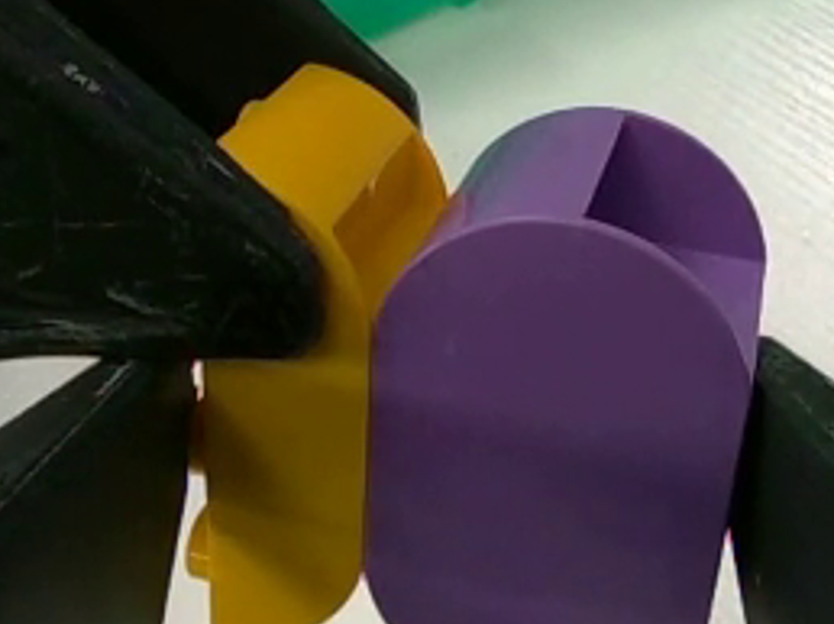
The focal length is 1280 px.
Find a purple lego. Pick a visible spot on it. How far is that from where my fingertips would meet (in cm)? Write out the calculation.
Where the fingertips would meet: pixel (451, 360), depth ≈ 14.9 cm
Purple lego: pixel (567, 341), depth ≈ 12.6 cm
Ahead = object depth - fingertip depth = 12.6 - 14.9 = -2.3 cm
Right of the fingertips ≈ 1.1 cm
Down from the fingertips ≈ -0.5 cm
Total distance = √(ahead² + right² + down²) = √((-2.3)² + 1.1² + (-0.5)²) = 2.6 cm
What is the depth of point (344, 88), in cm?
15.2
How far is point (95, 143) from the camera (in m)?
0.12
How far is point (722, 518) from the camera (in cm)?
12.9
